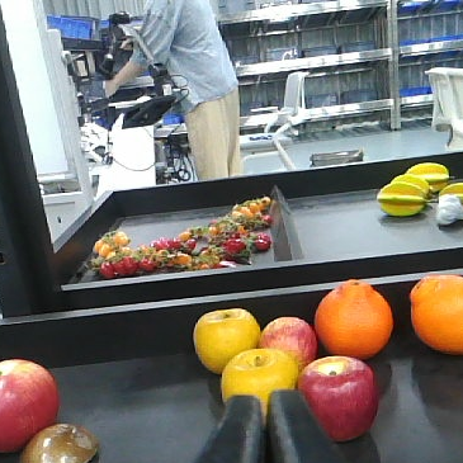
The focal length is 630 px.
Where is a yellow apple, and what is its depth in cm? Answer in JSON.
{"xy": [225, 332], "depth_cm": 73.7}
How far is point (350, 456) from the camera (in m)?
0.590
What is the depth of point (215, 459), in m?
0.090
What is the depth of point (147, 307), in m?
0.817
